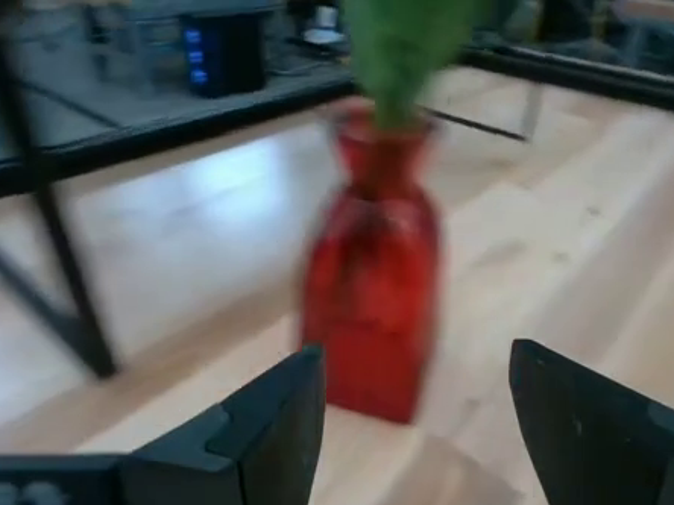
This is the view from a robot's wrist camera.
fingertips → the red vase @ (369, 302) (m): 0.061
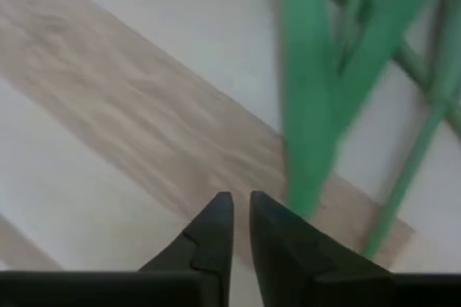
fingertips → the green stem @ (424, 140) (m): 0.067
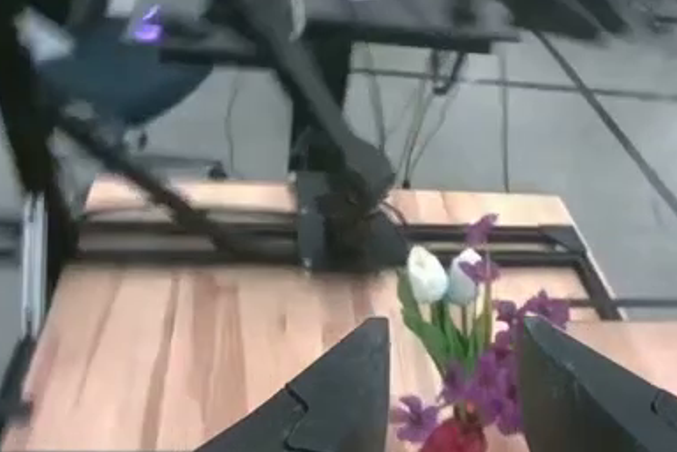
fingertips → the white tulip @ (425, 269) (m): 0.334
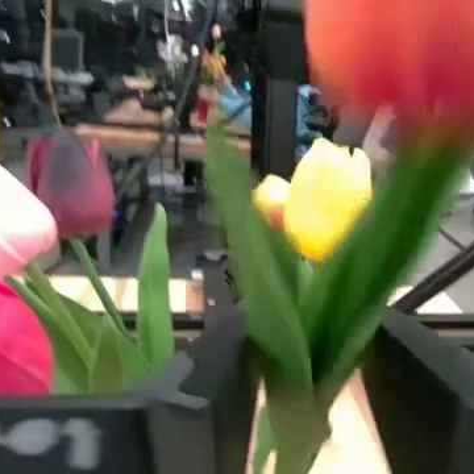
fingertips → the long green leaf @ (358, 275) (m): 0.032
